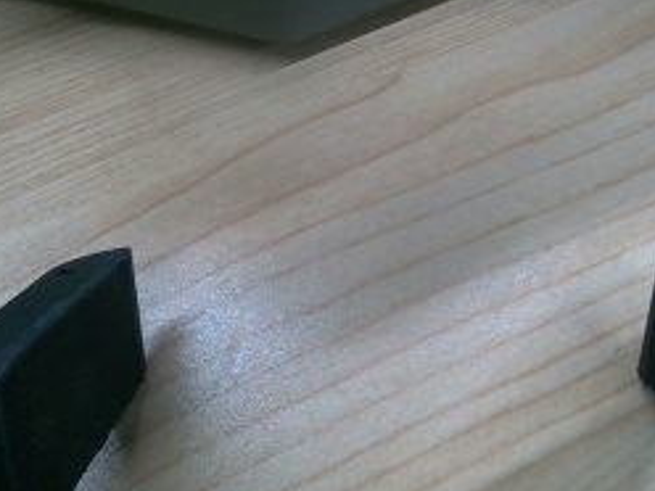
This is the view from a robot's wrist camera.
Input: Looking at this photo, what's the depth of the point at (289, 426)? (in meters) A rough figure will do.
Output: 0.07 meters
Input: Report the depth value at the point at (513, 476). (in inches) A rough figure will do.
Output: 3 inches
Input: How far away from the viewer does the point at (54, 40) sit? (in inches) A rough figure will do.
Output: 4 inches
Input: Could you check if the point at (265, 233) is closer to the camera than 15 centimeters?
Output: yep
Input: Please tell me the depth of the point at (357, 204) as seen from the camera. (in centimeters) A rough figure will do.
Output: 9 centimeters
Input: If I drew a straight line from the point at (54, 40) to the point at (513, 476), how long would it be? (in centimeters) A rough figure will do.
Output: 11 centimeters
